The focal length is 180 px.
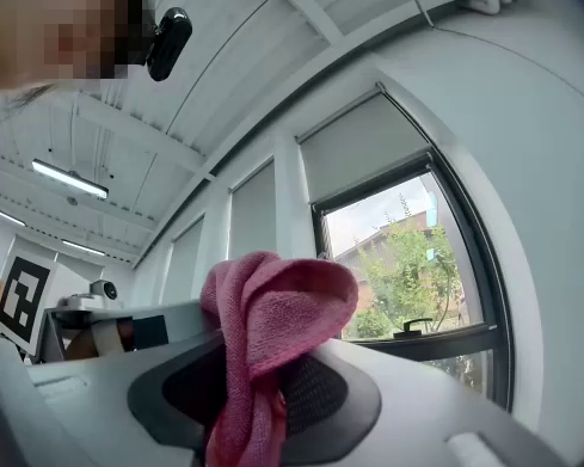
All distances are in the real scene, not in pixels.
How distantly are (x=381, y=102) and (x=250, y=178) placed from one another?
1.292 m

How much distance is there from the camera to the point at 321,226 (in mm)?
1077

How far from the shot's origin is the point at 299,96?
1.270 metres

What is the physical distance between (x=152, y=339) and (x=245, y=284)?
7.4 centimetres

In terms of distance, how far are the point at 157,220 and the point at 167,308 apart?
363.3cm

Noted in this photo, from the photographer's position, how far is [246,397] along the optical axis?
0.066 metres

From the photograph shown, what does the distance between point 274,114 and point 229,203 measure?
0.969m

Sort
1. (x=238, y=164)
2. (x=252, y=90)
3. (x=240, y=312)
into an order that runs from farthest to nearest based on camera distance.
(x=238, y=164) → (x=252, y=90) → (x=240, y=312)

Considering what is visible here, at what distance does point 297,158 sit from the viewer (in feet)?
4.220

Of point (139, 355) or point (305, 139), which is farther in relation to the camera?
point (305, 139)

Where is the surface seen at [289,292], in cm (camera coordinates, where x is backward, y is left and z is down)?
(-8.6, 0.1, 2.9)

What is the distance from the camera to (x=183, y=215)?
7.941 feet

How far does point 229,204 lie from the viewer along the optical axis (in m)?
1.808

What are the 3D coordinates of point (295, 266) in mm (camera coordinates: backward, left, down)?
(-91, -2, 17)

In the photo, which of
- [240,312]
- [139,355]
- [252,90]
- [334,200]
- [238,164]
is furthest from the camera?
[238,164]

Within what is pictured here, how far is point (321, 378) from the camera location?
0.210 ft

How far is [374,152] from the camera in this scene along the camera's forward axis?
3.136ft

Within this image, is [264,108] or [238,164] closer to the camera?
[264,108]

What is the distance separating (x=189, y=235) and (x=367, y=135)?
242.2cm

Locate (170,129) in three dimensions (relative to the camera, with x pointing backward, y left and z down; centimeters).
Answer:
(-145.4, 119.9, -109.5)

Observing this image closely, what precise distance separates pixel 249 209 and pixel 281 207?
0.708m

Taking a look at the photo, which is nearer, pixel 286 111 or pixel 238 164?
pixel 286 111

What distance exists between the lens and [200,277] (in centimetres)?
135.2
